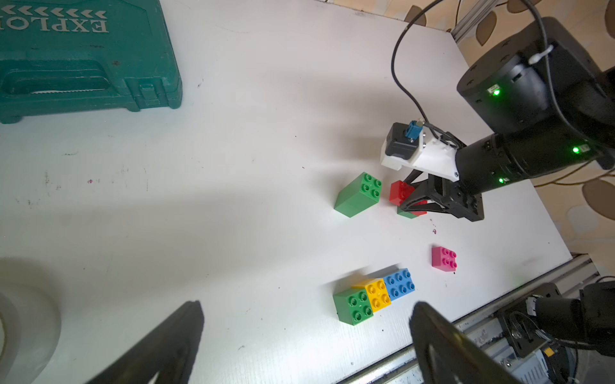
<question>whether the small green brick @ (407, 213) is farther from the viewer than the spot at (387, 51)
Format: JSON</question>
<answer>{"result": false}</answer>
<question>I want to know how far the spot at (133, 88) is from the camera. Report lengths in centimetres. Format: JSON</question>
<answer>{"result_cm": 26.5}</answer>
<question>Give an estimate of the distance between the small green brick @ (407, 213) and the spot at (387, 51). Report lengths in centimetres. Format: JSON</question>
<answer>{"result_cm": 41.5}</answer>
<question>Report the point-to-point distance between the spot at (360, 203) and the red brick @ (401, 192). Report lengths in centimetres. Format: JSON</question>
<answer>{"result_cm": 9.8}</answer>
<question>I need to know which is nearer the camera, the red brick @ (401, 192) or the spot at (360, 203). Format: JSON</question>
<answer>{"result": "spot at (360, 203)"}</answer>
